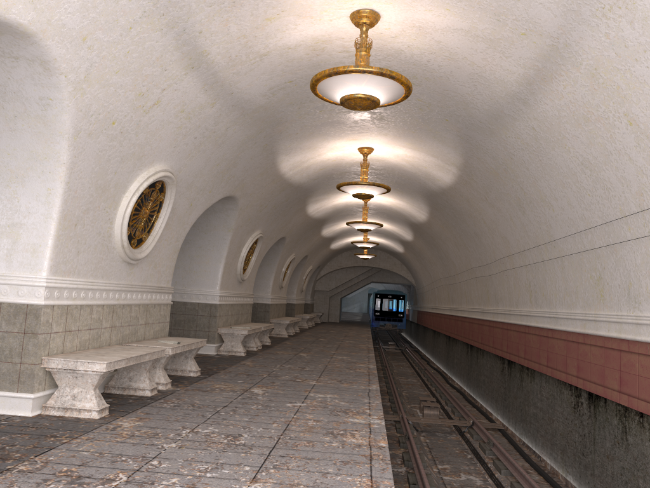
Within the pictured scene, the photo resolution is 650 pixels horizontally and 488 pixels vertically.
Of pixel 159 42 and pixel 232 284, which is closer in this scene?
pixel 159 42

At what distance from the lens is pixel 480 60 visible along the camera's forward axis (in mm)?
5875

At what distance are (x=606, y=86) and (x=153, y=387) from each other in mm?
5435

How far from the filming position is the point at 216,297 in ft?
36.1

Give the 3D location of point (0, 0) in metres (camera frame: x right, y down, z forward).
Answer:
(-1.99, -1.50, 3.47)

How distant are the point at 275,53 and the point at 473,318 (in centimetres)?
984

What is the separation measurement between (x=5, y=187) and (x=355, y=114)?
16.5 feet

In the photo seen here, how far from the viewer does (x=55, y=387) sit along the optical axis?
5.32 m

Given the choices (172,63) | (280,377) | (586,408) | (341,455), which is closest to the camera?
(341,455)

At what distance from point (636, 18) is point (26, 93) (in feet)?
15.2

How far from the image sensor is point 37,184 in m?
5.04

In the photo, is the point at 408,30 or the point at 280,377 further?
the point at 280,377

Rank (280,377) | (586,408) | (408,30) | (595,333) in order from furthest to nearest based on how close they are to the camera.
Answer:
(280,377)
(586,408)
(595,333)
(408,30)

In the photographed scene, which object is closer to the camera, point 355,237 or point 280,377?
point 280,377

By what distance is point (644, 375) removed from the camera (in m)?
5.41

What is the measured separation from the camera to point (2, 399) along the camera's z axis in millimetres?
4978

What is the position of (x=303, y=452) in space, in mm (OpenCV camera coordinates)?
(-168, 1601, 4323)

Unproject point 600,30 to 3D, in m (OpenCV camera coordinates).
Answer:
(2.12, -1.64, 4.33)

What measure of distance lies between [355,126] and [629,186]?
4.69 metres

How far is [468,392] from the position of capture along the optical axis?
1479cm

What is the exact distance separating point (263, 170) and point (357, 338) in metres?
9.78

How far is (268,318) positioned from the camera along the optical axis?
55.5ft

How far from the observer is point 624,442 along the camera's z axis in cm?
595
